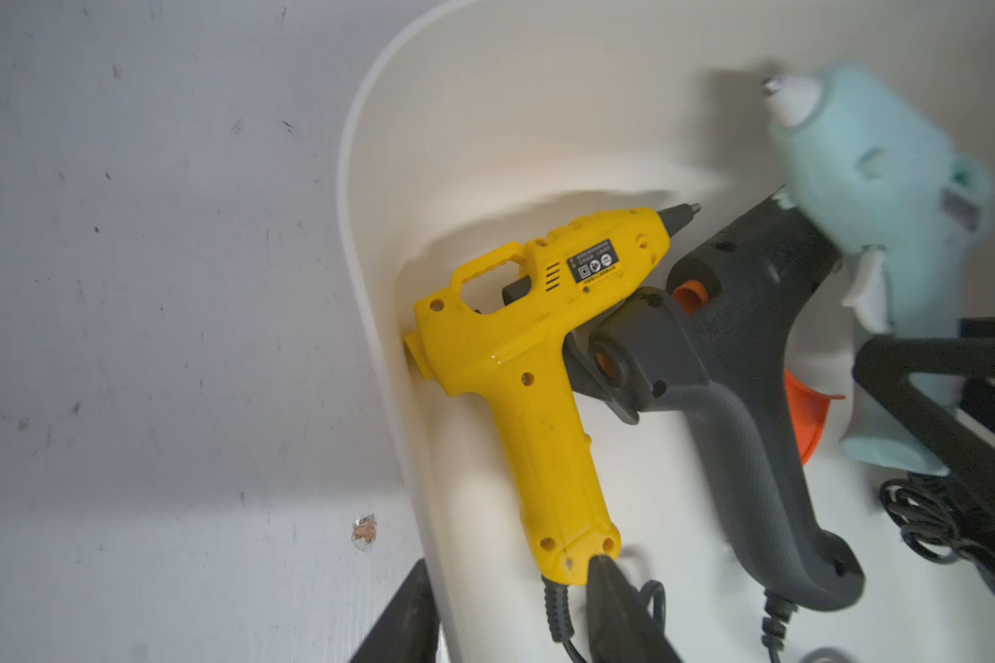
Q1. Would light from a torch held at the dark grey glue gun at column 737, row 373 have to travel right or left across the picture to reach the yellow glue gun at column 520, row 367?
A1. Left

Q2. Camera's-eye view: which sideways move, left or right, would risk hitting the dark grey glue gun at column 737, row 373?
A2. Right

